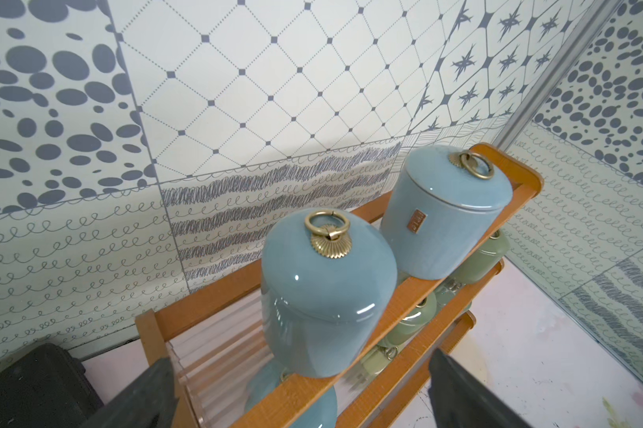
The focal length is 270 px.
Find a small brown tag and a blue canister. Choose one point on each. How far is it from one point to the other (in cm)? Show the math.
Small brown tag: at (417, 218), depth: about 20.4 cm
Blue canister: at (452, 192), depth: about 18.6 cm
Gap across the image: about 2.3 cm
Depth gap = 20.4 - 18.6 = 1.8 cm
Distance = sqrt(gap across the image^2 + depth gap^2) = sqrt(2.3^2 + 1.8^2) = 2.9 cm
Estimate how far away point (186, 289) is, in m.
0.47
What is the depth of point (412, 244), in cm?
21.9
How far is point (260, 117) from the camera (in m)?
0.32
